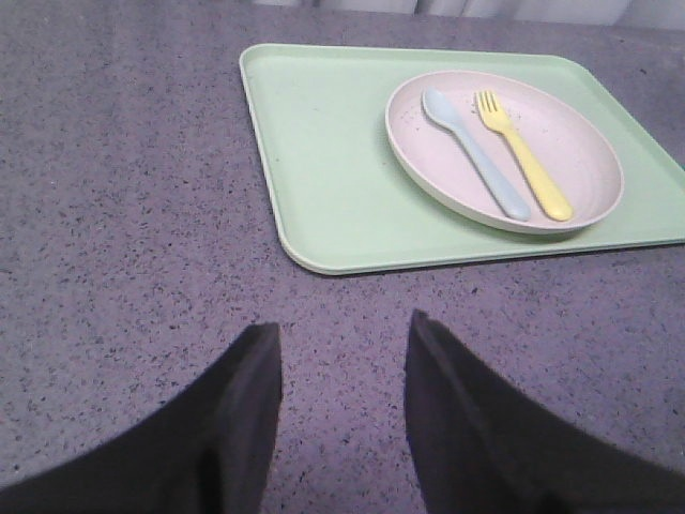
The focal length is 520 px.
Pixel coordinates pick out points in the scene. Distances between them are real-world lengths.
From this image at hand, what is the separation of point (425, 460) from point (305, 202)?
291mm

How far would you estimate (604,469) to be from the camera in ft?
0.209

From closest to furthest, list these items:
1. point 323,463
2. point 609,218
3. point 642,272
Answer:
point 323,463
point 642,272
point 609,218

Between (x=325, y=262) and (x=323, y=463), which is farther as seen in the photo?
(x=325, y=262)

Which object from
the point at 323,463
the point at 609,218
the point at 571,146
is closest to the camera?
the point at 323,463

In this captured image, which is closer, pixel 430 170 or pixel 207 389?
pixel 207 389

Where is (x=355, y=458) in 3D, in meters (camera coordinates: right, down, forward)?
(0.006, 0.114, 0.267)

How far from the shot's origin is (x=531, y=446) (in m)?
0.069

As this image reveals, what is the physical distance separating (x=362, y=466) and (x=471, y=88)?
36.3cm

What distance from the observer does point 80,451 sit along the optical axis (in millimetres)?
246

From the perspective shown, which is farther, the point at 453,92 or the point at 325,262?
the point at 453,92

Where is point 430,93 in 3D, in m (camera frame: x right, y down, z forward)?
(0.079, -0.127, 0.477)

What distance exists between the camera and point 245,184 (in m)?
0.380

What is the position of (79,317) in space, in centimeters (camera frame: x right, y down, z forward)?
(-14.5, 4.6, 29.0)

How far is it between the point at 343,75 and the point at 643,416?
14.33 inches

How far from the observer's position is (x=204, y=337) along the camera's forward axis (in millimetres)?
295

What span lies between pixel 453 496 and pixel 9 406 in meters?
0.249

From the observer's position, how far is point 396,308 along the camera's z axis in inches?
13.08

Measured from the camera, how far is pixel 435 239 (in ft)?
1.236

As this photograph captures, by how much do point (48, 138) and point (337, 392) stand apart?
27.1cm

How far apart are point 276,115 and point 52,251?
0.204 meters

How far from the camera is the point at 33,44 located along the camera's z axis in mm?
444

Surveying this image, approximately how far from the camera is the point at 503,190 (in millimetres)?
411
